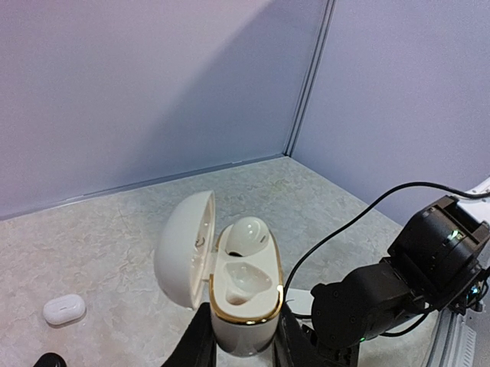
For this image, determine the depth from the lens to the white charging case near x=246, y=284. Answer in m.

About 0.08 m from the camera.

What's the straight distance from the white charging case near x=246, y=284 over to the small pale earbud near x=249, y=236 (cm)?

Somewhere around 2 cm.

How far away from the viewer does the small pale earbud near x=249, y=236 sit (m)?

Around 0.09 m.

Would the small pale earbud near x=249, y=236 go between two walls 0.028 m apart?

Yes

